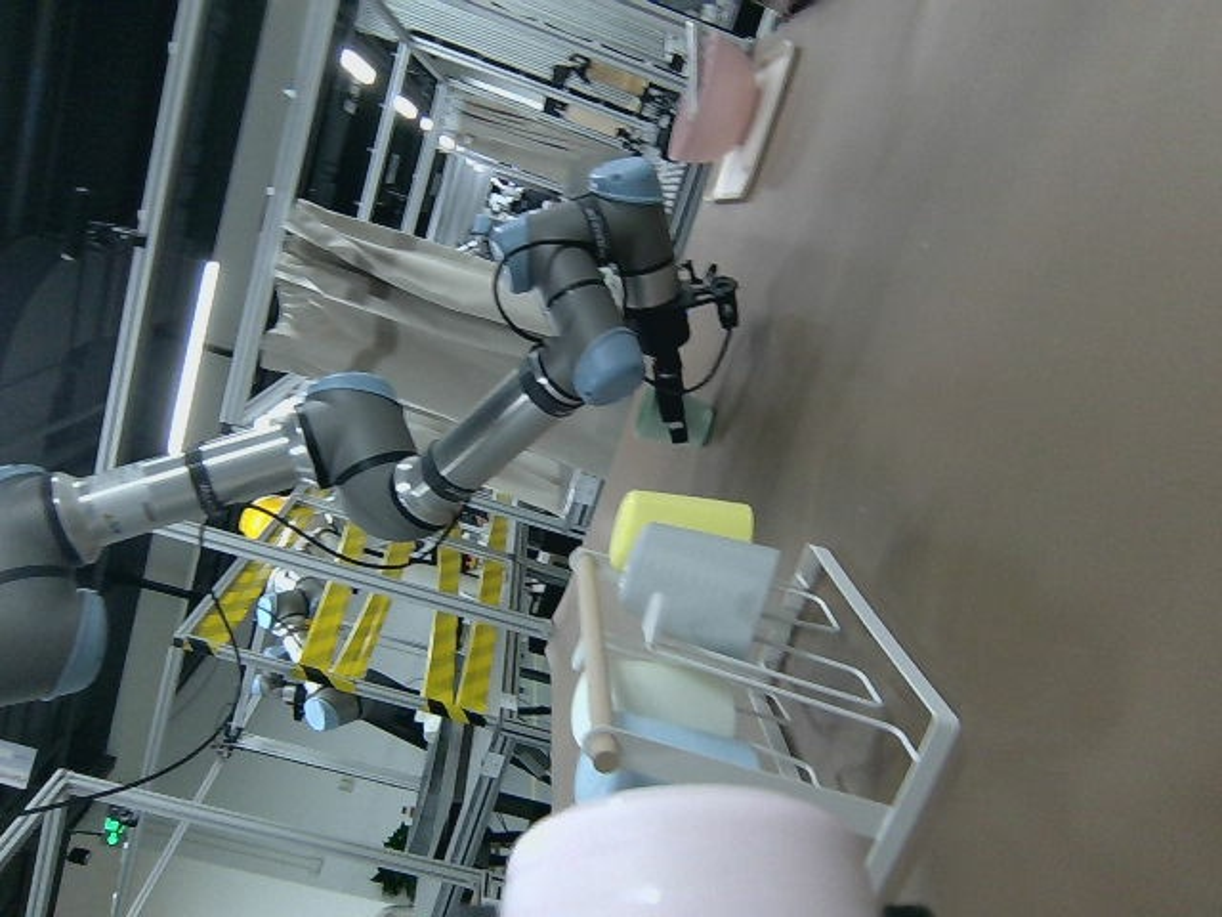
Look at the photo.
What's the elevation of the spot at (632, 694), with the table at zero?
Its height is 5.6 inches.
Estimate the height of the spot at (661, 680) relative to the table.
It's 5.0 inches up.
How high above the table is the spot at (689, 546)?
It's 5.3 inches up.
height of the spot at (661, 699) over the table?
It's 5.0 inches up.
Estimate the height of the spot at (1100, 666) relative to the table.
Its height is 0.0 inches.
